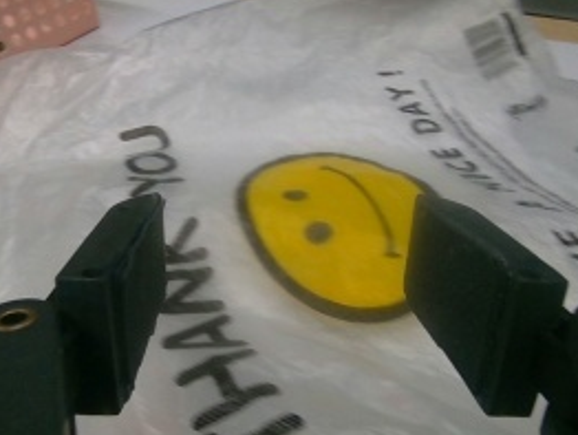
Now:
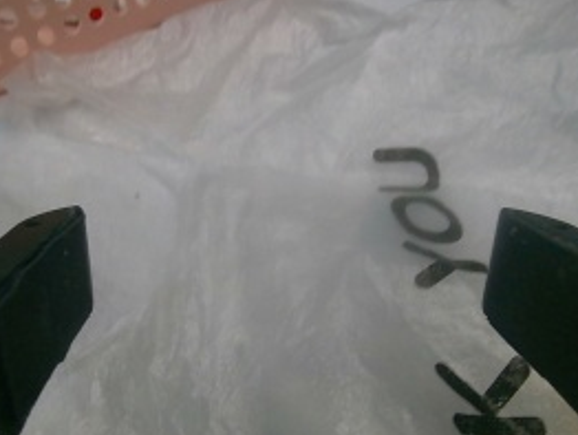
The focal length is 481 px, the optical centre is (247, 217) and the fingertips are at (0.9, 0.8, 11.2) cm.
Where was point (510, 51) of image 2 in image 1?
[203, 52]
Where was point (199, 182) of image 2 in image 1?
out of view
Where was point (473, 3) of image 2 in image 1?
[172, 27]
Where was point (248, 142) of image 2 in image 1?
[30, 148]
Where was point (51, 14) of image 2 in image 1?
out of view
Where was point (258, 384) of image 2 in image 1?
[25, 276]
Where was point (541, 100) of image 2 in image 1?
[227, 78]
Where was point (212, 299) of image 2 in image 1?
out of view
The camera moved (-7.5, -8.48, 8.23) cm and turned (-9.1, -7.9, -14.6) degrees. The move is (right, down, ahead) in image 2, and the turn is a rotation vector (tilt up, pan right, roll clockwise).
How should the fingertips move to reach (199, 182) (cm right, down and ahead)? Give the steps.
Match in image 1: out of view, so can't triangulate
Estimated depth ≈ 21.1 cm
Right of the camera = (x − centre x) × depth ÷ focal length = (199 − 247) × 21.1 ÷ 481 = -2.1 cm
Down from the camera = (y − centre y) × depth ÷ focal length = (182 − 217) × 21.1 ÷ 481 = -1.5 cm
From the fingertips = (right, down, depth) − fingertips = (-2.1, -1.5, 21.1) − (0.9, 0.8, 11.2) = (-3.0, -2.3, 9.9) cm
Would closing now pinch that exact spot? no
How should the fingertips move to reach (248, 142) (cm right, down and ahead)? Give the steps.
Match in image 1: (30, 148)
Lens distortion: small
With the camera's turn undone = (30, 148) rotated by (9.1, 7.9, 14.6) degrees = (131, 29)
Parallax in x = 131 − 248 = -117 px
Pixels from centre = 131 − 247 = -116 px
Depth = (focal length × move right − pixels from centre × move ahead) ÷ parallax = (481 × (-7.5) − (-116) × 8.23) ÷ (-117) = (-3607.5 − (-954.68)) ÷ (-117) = -2652.82 ÷ (-117) = 22.7 cm
Right of the camera = (x − centre x) × depth ÷ focal length = (248 − 247) × 22.7 ÷ 481 = 0.0 cm
Down from the camera = (y − centre y) × depth ÷ focal length = (142 − 217) × 22.7 ÷ 481 = -3.5 cm
From the fingertips = (right, down, depth) − fingertips = (0.0, -3.5, 22.7) − (0.9, 0.8, 11.2) = (-0.9, -4.3, 11.5) cm
Would closing now pinch that exact spot? no
